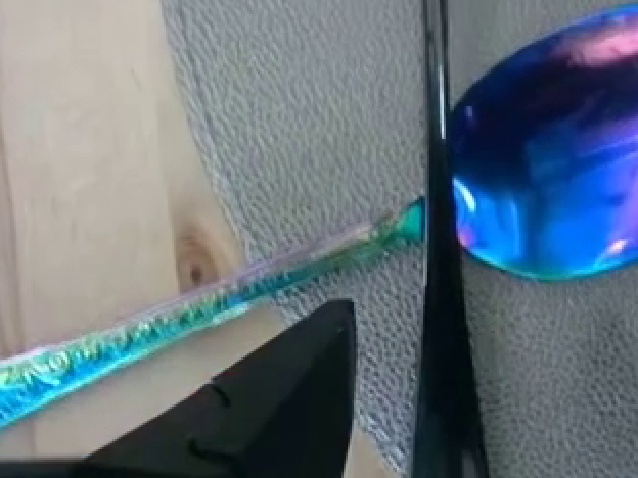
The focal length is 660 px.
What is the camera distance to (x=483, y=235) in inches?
4.41

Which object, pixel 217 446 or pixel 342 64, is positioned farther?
pixel 342 64

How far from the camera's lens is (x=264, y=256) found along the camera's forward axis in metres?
0.13

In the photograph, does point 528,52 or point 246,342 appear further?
point 246,342

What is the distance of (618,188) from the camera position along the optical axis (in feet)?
0.32

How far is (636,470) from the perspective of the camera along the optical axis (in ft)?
0.39

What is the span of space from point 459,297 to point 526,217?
2.4 centimetres

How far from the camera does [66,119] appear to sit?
5.60 inches

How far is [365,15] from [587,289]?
0.227ft

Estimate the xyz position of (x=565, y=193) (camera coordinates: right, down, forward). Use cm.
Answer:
(4.0, -0.7, 10.2)

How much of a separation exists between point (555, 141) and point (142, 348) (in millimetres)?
88

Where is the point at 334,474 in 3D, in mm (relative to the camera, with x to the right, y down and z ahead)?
(3, 33, 95)

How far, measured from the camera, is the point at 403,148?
0.13 meters

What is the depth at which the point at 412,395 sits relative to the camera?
128mm

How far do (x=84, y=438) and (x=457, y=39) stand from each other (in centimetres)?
10.7

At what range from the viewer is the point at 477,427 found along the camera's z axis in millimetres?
124

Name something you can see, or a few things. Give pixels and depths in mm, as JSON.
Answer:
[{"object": "spoon", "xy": [626, 141], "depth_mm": 96}]

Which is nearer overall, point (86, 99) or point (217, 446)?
point (217, 446)
